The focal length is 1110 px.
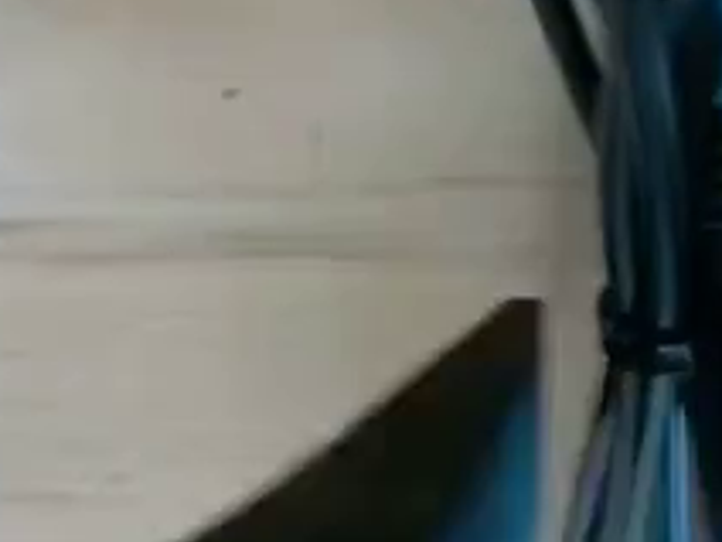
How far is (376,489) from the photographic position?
69 millimetres

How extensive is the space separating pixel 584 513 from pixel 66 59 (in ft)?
0.23

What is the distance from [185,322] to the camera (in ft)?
0.40

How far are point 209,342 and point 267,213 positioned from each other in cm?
1.6

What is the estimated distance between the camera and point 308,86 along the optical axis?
4.35 inches

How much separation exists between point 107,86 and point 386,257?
0.03 m

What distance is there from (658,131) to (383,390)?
0.150ft

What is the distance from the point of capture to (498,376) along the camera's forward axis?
0.09 meters

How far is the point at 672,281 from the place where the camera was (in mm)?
84

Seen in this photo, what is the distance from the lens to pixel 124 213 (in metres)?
0.12

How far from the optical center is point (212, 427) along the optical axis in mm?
125

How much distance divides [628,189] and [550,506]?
27 millimetres

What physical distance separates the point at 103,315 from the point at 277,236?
0.90 inches

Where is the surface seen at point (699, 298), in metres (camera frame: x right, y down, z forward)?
(0.027, 0.002, 0.087)

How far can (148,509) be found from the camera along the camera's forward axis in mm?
131

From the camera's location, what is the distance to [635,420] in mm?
88

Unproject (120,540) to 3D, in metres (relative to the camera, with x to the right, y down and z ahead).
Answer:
(-0.025, 0.029, 0.133)

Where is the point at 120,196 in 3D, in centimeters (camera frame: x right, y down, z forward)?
(-2.4, -0.8, 12.2)
